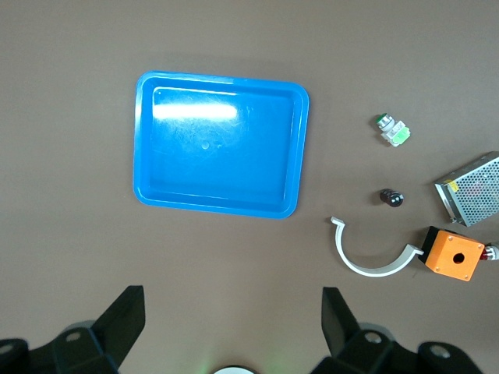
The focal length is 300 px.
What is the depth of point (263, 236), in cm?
64.7
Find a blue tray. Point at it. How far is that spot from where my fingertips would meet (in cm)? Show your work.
Where the fingertips would meet: pixel (233, 304), depth ≈ 16.4 cm
Blue tray: pixel (221, 139), depth ≈ 61.5 cm
Forward = object depth - fingertip depth = 61.5 - 16.4 = 45.1 cm
Right of the fingertips ≈ -5.3 cm
Down from the fingertips ≈ -16.5 cm
Total distance = √(forward² + right² + down²) = √(45.1² + (-5.3)² + (-16.5)²) = 48.3 cm
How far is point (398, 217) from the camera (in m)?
0.626
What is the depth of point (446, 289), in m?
0.647
